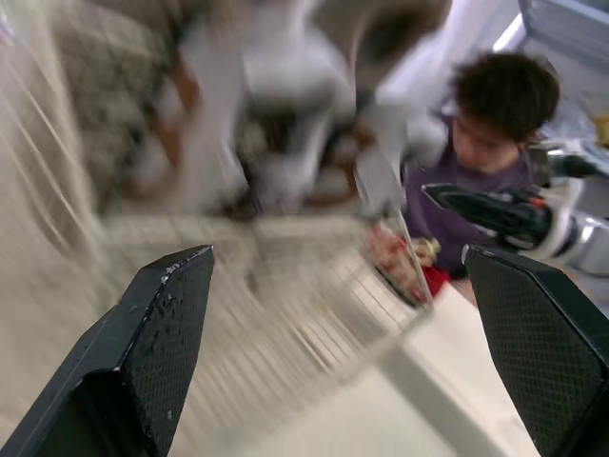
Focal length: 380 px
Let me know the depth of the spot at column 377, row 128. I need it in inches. approximately 7.9 in
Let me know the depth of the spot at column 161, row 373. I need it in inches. approximately 2.6 in
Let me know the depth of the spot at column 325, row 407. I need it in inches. approximately 10.8 in
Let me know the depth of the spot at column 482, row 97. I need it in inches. approximately 32.8 in
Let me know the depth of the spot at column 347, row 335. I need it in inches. approximately 14.3 in
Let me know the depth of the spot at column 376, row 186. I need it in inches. approximately 7.7 in
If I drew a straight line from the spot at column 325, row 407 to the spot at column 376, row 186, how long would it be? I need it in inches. approximately 6.8 in
